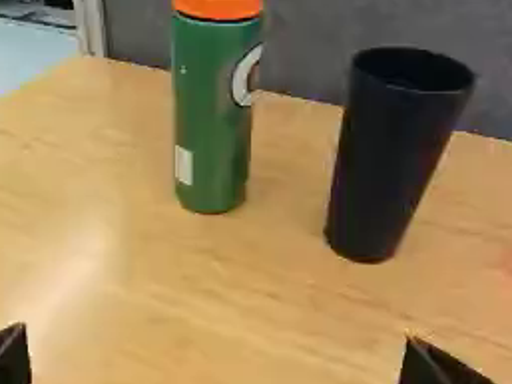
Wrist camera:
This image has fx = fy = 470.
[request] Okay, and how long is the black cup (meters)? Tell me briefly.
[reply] It's 0.179 m long.
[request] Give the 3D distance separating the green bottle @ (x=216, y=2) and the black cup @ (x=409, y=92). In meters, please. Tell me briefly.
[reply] My estimate is 0.155 m.
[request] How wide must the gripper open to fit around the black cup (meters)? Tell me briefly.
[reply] Approximately 0.077 m.
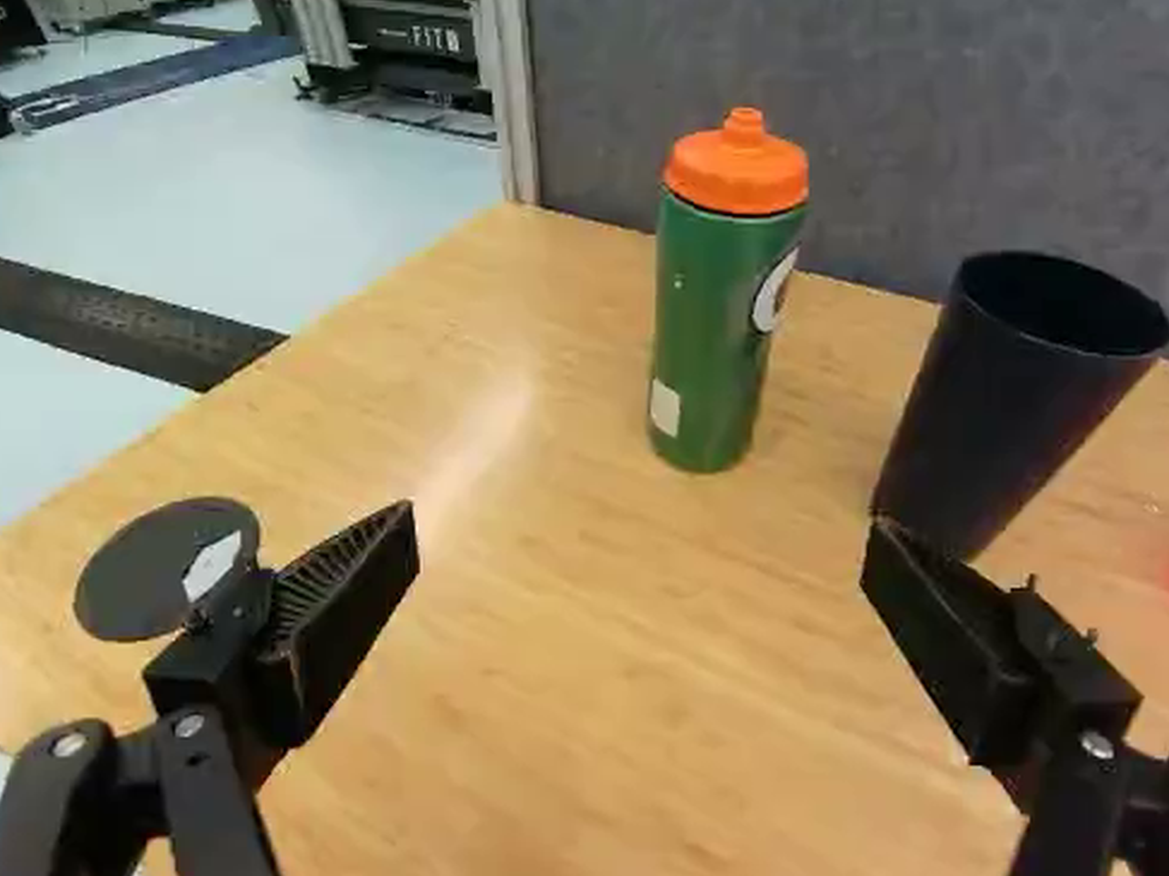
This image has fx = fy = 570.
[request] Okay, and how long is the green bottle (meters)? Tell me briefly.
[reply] It's 0.219 m long.
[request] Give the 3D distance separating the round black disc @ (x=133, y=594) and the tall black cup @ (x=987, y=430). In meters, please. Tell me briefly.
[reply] My estimate is 0.461 m.
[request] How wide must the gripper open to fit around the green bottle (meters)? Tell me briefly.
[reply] Approximately 0.067 m.
